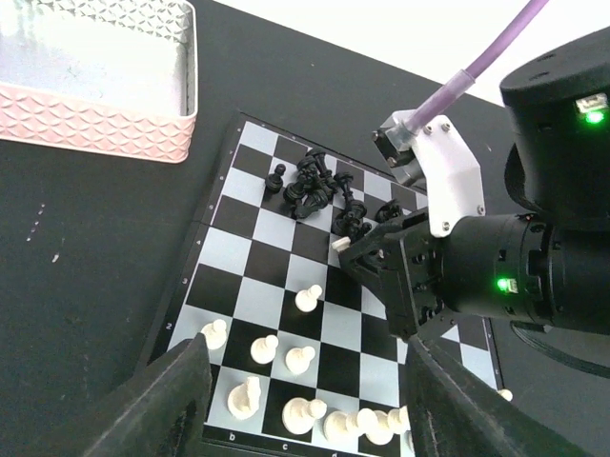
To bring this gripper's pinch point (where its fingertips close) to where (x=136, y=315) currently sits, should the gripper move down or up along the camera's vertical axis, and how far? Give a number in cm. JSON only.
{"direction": "down", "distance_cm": 2.0}

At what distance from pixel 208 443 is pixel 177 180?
7.61 inches

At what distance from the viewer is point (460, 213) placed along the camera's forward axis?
0.701 ft

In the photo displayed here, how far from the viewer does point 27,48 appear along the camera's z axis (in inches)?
12.27

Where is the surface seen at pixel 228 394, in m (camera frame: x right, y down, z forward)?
(-0.045, 0.095, 0.216)

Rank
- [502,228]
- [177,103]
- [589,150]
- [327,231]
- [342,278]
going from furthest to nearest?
[177,103], [327,231], [342,278], [502,228], [589,150]

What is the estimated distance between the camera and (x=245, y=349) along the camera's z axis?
234 millimetres

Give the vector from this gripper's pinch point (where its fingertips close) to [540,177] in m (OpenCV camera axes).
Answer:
(0.089, -0.053, 0.046)

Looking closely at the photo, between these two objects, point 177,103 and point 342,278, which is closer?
point 342,278

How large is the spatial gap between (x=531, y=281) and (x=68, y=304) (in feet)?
0.823

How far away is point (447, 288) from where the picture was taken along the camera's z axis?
20.6cm

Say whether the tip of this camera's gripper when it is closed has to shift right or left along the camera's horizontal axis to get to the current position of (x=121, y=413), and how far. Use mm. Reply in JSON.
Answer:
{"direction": "left", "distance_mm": 30}

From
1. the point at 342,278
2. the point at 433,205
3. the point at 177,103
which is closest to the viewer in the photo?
the point at 433,205

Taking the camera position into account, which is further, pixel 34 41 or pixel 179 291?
pixel 34 41

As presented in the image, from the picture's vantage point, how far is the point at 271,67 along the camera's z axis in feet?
1.471

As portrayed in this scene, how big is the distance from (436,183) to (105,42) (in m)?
0.338

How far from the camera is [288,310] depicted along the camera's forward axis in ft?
0.855

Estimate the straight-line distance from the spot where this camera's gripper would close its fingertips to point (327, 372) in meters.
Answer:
0.164

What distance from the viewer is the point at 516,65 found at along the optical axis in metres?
0.654

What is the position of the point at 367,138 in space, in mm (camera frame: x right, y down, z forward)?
(72, -110, 444)

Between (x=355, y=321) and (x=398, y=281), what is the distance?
0.087m

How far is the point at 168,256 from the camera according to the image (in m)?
0.263

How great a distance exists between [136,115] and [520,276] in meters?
0.260

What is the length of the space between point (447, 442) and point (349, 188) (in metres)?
0.279

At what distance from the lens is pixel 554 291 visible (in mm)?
160

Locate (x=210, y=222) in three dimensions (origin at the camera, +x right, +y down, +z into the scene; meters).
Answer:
(-0.071, -0.006, 0.275)

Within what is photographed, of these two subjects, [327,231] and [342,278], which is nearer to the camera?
[342,278]
